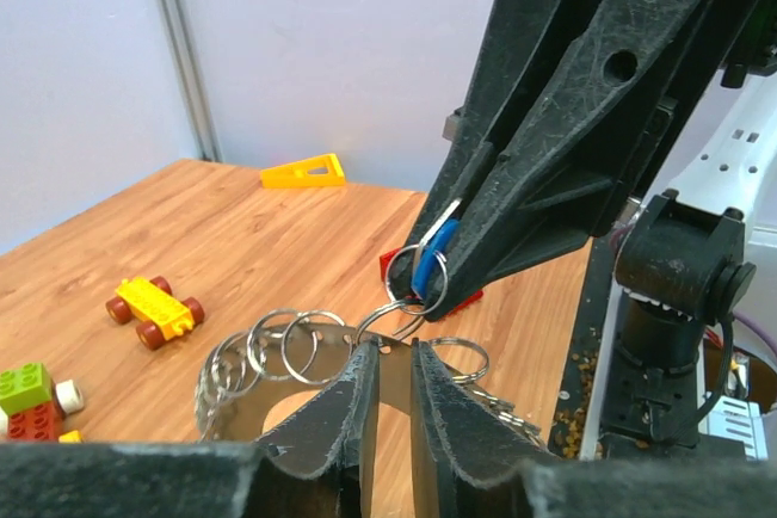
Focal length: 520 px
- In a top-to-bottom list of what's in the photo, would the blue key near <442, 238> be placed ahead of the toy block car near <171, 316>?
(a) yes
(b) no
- (a) yes
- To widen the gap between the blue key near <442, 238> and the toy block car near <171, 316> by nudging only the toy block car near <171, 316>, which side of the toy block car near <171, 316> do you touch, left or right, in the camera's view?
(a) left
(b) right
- (b) right
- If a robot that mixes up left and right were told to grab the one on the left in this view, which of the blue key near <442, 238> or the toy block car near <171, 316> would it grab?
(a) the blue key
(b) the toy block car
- (a) the blue key
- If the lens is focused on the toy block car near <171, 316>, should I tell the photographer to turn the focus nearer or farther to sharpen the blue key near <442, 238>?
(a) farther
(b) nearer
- (b) nearer
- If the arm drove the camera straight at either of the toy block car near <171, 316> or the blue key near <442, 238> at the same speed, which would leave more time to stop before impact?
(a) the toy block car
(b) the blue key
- (a) the toy block car
